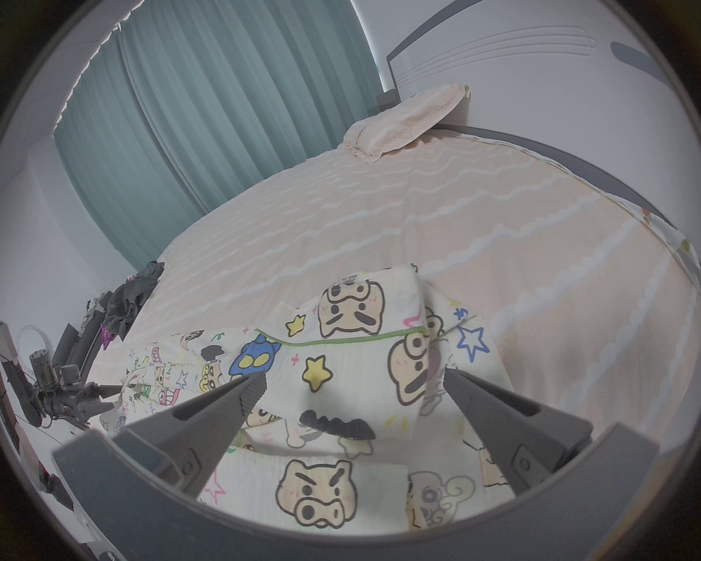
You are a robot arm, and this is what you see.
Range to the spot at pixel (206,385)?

135 millimetres

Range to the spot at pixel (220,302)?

262 millimetres

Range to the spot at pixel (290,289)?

222 millimetres

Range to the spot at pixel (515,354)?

97 millimetres

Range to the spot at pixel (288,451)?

100 millimetres

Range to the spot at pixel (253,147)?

1153 millimetres

